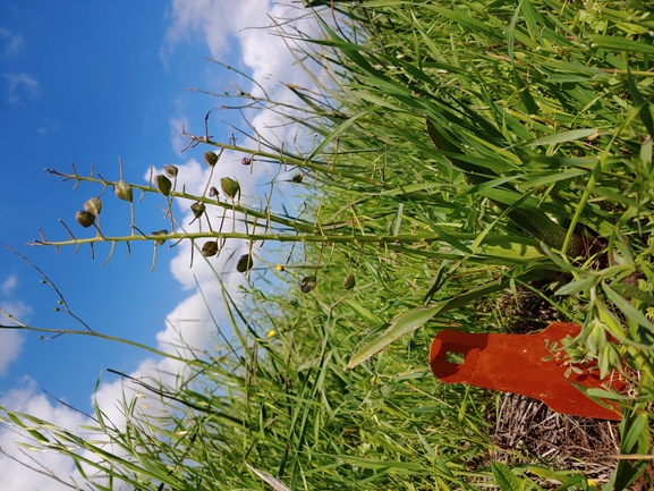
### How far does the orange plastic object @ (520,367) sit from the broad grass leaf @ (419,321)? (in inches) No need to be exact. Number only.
4

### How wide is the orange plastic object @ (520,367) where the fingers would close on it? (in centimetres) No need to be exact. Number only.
7

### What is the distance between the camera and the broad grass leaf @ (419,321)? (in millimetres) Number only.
778

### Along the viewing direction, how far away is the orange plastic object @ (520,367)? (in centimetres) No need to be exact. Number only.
78

